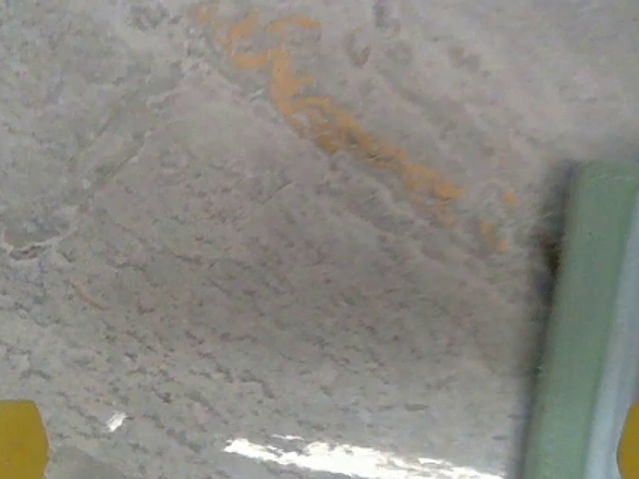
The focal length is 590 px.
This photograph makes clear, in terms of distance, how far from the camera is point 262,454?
14.0 centimetres

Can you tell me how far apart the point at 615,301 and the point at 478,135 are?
4.7cm

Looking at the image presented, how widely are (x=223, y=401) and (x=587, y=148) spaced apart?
0.102 metres

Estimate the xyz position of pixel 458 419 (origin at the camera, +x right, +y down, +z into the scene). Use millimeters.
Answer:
(33, 42, 139)

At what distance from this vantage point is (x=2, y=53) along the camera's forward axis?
0.423 ft

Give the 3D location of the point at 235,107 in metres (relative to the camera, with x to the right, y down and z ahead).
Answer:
(-0.019, -0.030, 0.130)

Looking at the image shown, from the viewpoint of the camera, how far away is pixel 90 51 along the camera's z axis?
5.07 inches

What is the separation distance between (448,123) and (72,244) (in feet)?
0.293

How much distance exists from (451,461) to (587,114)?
86 millimetres

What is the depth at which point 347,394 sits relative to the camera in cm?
13.8

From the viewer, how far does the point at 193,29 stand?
0.128 metres

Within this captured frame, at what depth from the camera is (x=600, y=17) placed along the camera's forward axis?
0.422 feet

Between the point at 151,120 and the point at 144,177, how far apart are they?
0.013 meters

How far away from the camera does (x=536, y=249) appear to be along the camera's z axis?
5.29 inches

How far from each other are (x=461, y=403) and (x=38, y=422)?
0.090 m

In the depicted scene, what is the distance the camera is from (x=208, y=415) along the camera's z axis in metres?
0.138

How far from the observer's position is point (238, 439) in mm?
139

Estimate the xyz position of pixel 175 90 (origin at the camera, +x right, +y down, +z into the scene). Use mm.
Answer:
(-32, -33, 130)
